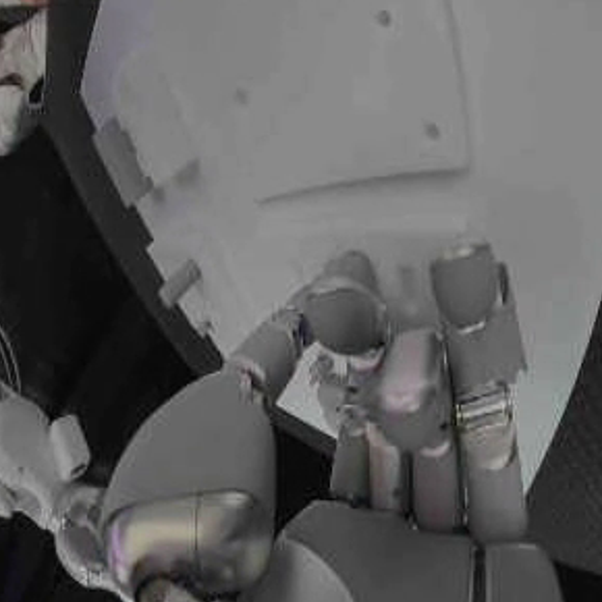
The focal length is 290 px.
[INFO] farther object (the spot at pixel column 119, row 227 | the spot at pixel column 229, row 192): the spot at pixel column 119, row 227
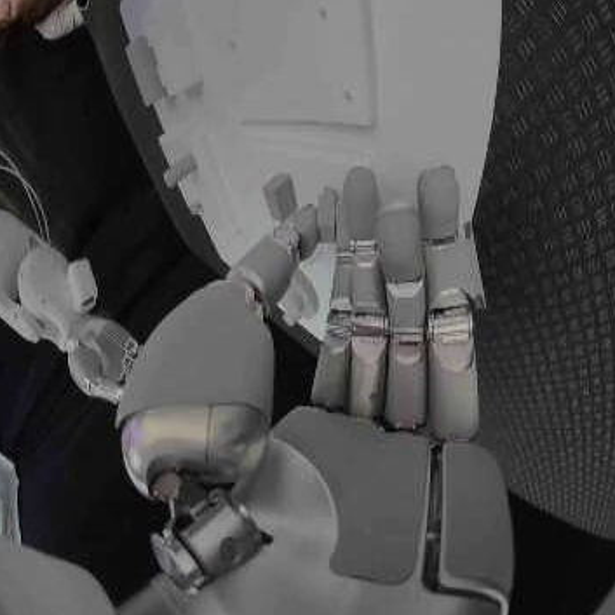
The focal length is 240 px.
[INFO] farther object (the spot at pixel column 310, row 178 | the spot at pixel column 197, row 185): the spot at pixel column 197, row 185
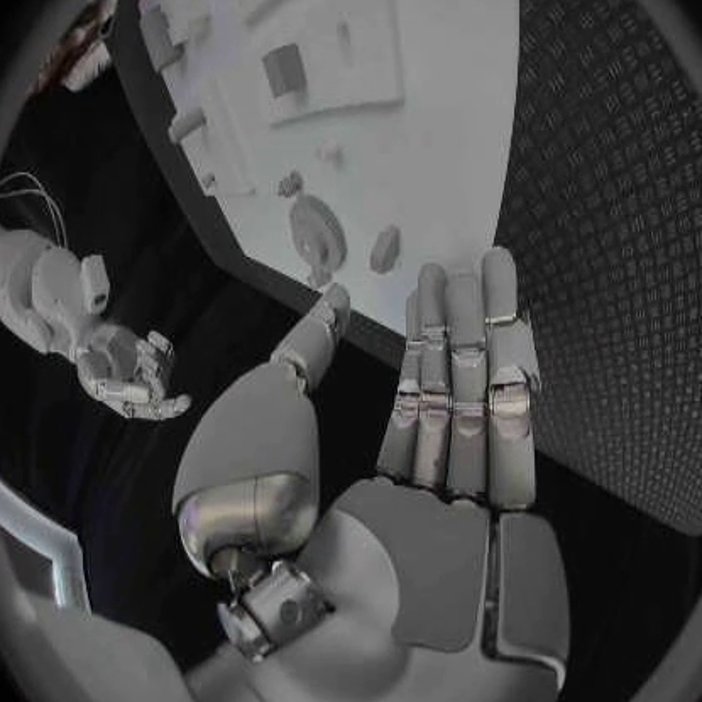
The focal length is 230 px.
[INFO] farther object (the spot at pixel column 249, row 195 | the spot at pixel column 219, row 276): the spot at pixel column 219, row 276
